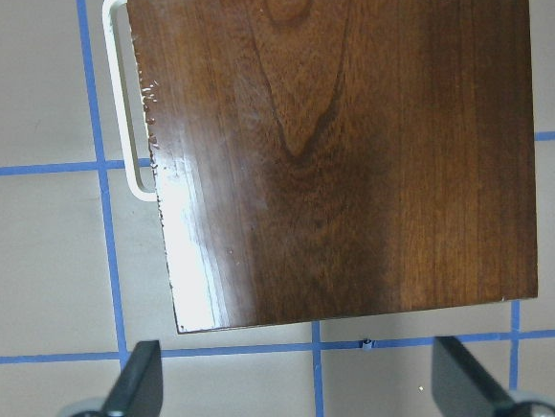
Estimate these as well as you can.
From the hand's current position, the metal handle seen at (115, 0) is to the left.
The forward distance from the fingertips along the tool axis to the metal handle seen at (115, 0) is 20.5 cm.
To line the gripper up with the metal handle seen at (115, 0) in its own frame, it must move 18.1 cm up.
